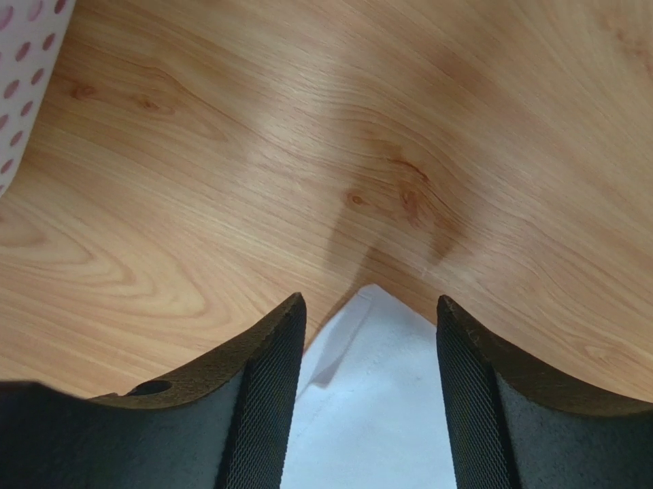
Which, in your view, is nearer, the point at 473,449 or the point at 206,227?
the point at 473,449

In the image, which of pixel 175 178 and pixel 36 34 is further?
pixel 175 178

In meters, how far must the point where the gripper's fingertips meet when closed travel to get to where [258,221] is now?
0.052

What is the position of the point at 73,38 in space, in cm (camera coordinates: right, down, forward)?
(-7.9, -6.5, 14.7)

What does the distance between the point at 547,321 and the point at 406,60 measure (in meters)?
0.111

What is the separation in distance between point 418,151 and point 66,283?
15.3 centimetres

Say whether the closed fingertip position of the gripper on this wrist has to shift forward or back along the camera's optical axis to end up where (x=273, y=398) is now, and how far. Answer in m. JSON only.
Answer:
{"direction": "back", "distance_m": 0.048}

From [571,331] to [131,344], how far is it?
0.611ft

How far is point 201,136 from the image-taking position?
154mm

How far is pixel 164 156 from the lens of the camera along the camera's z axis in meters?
0.160

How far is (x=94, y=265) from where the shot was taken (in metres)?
0.186

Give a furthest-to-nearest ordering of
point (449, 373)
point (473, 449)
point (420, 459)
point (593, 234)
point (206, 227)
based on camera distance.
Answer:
point (420, 459) > point (206, 227) > point (593, 234) > point (449, 373) > point (473, 449)

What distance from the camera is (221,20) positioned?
137 mm

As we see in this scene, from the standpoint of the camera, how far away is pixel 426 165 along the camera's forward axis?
0.146m

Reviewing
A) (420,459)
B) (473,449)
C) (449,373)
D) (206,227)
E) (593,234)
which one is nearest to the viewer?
(473,449)

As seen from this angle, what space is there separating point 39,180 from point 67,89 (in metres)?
0.038

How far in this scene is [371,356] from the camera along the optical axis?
18.5 cm

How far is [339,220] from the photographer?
160 mm

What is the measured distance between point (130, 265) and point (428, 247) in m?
0.118

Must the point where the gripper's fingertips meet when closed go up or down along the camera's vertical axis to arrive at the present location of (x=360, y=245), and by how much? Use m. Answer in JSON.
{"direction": "up", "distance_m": 0.020}

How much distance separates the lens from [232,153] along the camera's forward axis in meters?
0.155

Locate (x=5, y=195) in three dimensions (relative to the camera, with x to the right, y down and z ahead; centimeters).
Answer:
(-12.0, -1.8, 17.8)

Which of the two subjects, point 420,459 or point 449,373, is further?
point 420,459

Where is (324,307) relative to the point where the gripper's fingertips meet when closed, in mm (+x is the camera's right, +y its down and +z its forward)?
(-16, 5, 29)

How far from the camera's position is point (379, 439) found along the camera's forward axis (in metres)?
0.207

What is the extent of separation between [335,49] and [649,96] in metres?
0.097

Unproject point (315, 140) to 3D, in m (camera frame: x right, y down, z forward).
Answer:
(-0.003, -0.035, 0.148)
